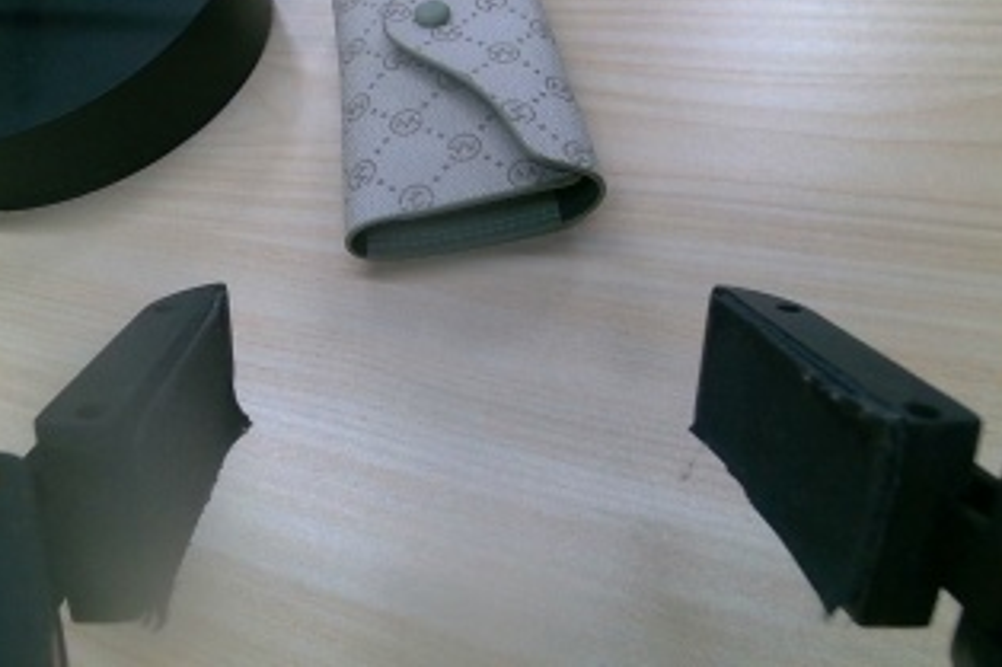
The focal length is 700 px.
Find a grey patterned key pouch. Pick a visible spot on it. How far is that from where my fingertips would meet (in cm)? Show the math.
Where the fingertips would meet: at (459, 323), depth ~ 11.2 cm
Grey patterned key pouch: at (467, 148), depth ~ 17.3 cm
Forward = object depth - fingertip depth = 17.3 - 11.2 = 6.1 cm
Right of the fingertips ~ 0.7 cm
Down from the fingertips ~ -4.0 cm
Straight-line distance = sqrt(forward**2 + right**2 + down**2) = sqrt(6.1**2 + 0.7**2 + (-4.0)**2) = 7.3 cm
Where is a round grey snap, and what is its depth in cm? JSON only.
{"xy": [432, 14], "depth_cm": 19.2}
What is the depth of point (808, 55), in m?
0.198
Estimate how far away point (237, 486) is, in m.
0.158
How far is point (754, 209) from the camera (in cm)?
17.4
